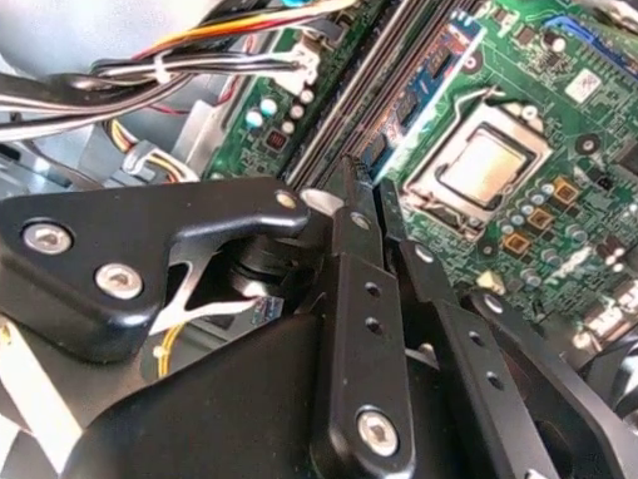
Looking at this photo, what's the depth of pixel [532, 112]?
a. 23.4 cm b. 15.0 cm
a
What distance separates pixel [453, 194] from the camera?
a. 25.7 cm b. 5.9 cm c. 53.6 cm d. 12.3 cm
a
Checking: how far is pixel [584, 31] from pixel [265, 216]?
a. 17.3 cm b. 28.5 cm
a
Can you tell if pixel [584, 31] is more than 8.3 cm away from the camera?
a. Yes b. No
a
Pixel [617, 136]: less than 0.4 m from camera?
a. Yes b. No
a
